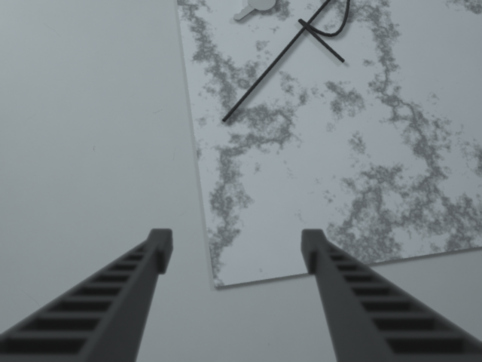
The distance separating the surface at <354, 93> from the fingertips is 27.0 centimeters.
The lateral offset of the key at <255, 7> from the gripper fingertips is 1.7 centimeters to the right.
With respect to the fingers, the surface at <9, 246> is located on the left.
